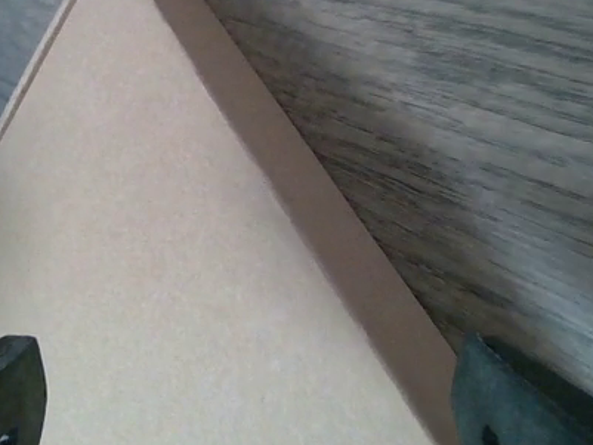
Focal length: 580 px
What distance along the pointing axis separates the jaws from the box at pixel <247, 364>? About 1.1 in.
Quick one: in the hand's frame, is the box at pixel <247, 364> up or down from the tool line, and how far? Down: 1.0 in.
